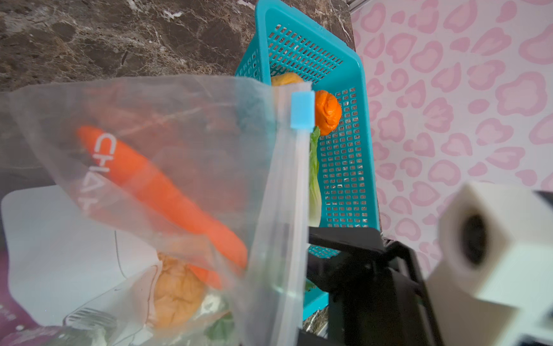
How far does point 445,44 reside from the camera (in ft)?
1.90

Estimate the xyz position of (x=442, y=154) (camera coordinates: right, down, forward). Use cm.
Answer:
(46.1, -4.8, 62.3)

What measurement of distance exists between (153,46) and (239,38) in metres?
0.14

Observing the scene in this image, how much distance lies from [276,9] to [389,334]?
302 millimetres

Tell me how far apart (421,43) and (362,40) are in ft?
0.55

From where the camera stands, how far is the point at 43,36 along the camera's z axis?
18.8cm

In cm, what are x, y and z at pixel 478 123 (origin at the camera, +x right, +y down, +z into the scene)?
(50.2, -11.5, 56.3)

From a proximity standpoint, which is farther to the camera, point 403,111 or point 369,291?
point 403,111

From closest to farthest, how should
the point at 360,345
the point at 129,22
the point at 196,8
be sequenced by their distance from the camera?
the point at 360,345 < the point at 129,22 < the point at 196,8

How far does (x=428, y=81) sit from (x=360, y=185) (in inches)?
16.38

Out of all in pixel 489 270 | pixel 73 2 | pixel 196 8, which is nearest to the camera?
pixel 489 270

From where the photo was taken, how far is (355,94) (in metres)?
0.42

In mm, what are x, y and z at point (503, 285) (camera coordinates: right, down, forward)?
(71, 33, 70)

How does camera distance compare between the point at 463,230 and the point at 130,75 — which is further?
the point at 130,75

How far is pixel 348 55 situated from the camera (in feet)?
1.25

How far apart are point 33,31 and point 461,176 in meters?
0.84

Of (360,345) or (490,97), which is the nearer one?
(360,345)

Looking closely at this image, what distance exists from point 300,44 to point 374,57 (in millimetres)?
482

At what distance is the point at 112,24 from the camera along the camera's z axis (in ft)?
0.74

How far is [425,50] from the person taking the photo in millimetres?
606

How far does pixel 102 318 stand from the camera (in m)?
0.16

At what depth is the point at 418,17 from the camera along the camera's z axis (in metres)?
0.60

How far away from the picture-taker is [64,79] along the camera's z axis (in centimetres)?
19.6
